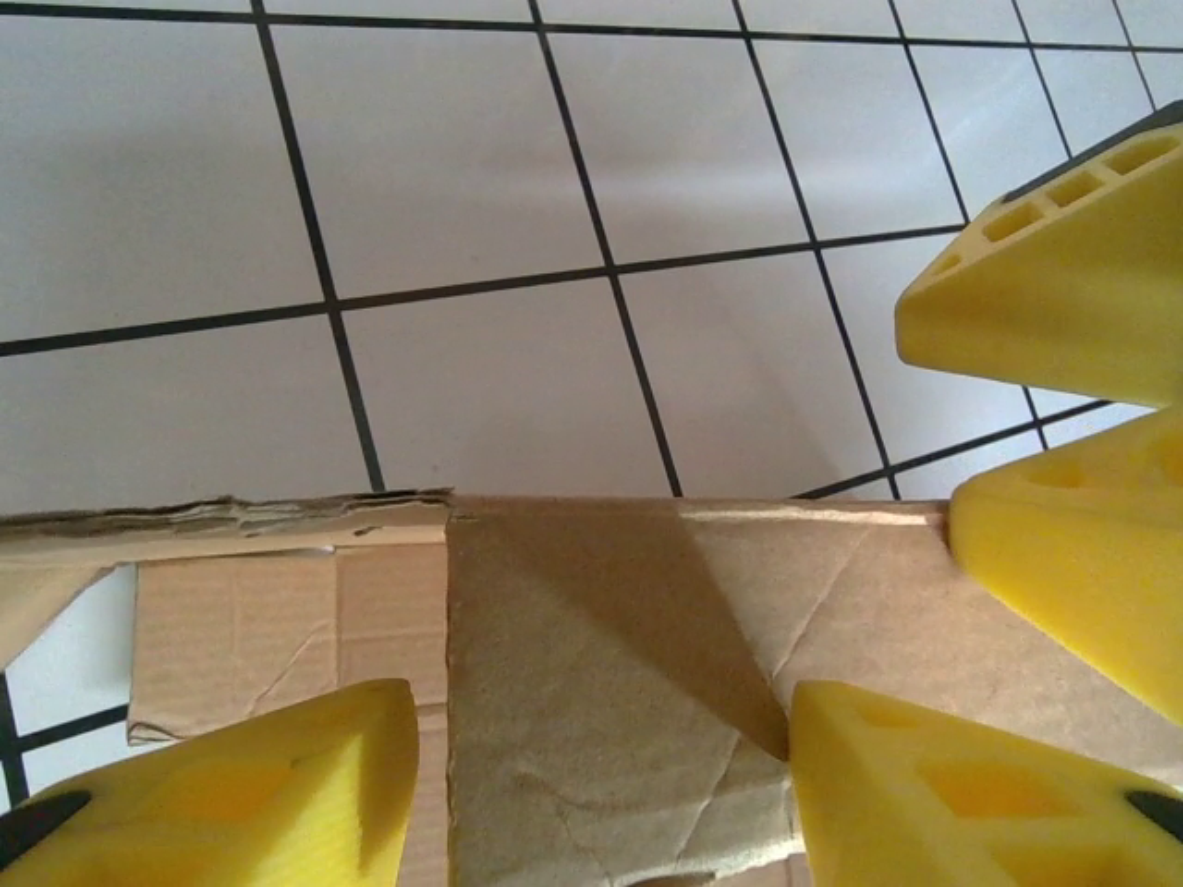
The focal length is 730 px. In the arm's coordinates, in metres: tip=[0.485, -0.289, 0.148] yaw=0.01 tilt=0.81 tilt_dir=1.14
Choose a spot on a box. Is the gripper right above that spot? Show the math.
Box: at (601, 656)
Where the gripper would land: (599, 713)
Gap right in the image ≈ -0.004 m
Gap up in the image ≈ 0.008 m
Image right, in the arm's axes = (cos(yaw), sin(yaw)) = (cos(0.01), sin(0.01)) = (1.000, 0.010)
Image up, in the arm's axes = (-sin(yaw), cos(yaw)) = (-0.010, 1.000)
Move = gap right × image right + gap up × image up = -0.004 × (1.000, 0.010) + 0.008 × (-0.010, 1.000) = (-0.004, 0.008) m
Target = tip + move = (0.485, -0.289) + (-0.004, 0.008) = (0.481, -0.281) m
Distance to move = √((-0.004)² + 0.008²) = 0.009 m
Lined up (within 0.02 m)? 0.009 < 0.02, so yes
